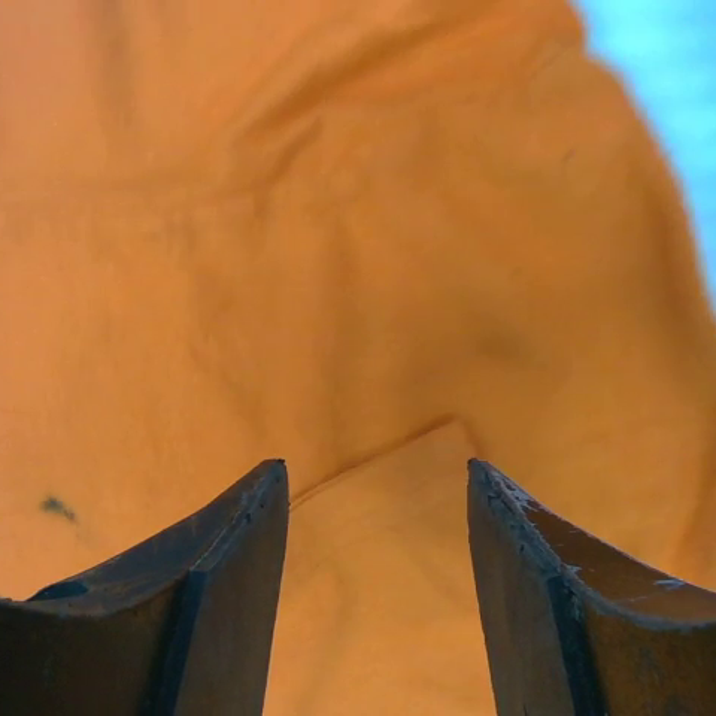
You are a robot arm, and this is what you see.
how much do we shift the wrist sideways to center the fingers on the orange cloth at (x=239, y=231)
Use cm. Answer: 3.9 cm to the left.
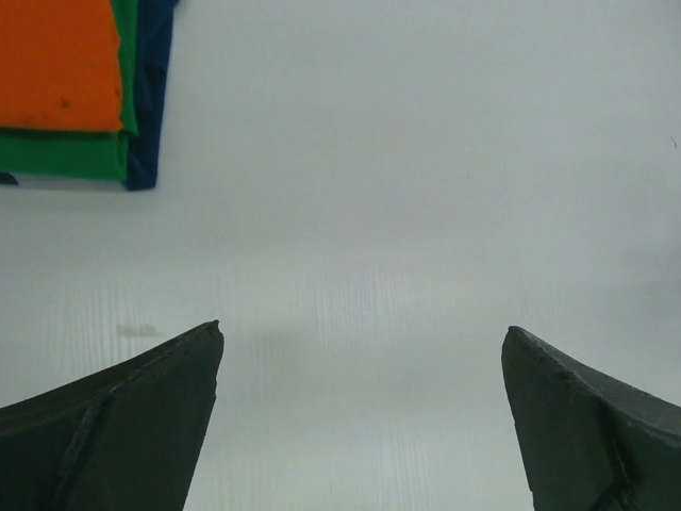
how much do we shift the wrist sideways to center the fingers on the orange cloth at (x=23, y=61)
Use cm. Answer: 20.4 cm to the left.
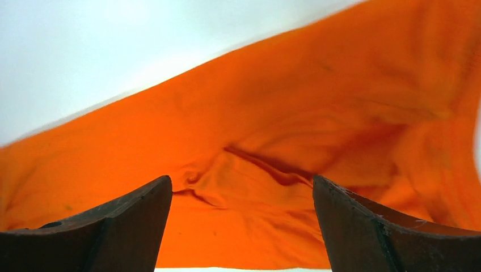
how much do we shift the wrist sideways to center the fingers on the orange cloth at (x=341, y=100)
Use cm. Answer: 7.1 cm to the right.
